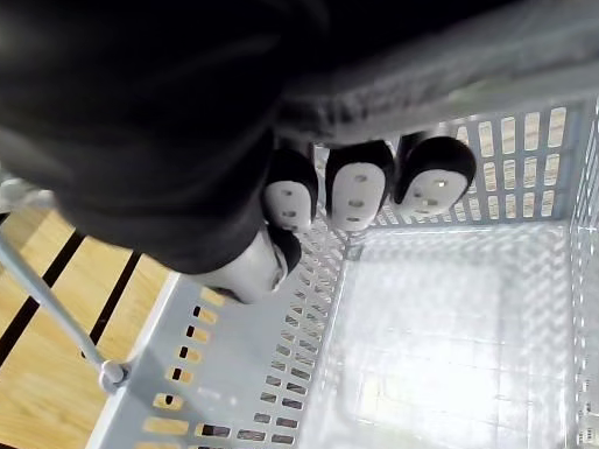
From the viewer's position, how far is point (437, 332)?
1.041 ft

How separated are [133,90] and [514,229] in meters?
0.36

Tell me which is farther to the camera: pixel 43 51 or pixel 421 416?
pixel 421 416

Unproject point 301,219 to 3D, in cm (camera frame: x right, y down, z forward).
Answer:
(0.1, -0.1, 10.0)

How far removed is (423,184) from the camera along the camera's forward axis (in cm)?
9.7

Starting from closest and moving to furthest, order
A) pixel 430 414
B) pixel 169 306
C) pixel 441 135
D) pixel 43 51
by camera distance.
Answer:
pixel 43 51 < pixel 441 135 < pixel 169 306 < pixel 430 414

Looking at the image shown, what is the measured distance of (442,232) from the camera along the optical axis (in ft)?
1.19

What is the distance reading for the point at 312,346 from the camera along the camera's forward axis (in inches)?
13.23

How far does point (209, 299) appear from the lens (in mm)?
231

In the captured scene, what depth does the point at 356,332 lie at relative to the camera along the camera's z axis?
34.6cm

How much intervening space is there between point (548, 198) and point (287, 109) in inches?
12.30

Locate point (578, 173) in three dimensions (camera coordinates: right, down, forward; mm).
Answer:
(203, -37, 261)

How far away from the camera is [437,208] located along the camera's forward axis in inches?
4.14

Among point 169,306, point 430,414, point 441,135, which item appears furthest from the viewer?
point 430,414

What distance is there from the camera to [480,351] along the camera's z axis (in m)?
0.30

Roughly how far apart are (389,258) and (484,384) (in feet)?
0.46

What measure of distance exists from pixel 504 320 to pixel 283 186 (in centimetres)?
29.2

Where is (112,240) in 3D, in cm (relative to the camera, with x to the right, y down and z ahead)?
(-3.9, 0.3, 7.2)

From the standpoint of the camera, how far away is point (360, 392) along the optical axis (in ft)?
1.04

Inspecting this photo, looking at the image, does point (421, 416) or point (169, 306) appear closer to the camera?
point (169, 306)

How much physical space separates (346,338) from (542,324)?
16.5 centimetres

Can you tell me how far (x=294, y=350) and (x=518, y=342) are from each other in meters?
0.18

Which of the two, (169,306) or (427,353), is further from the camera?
(427,353)
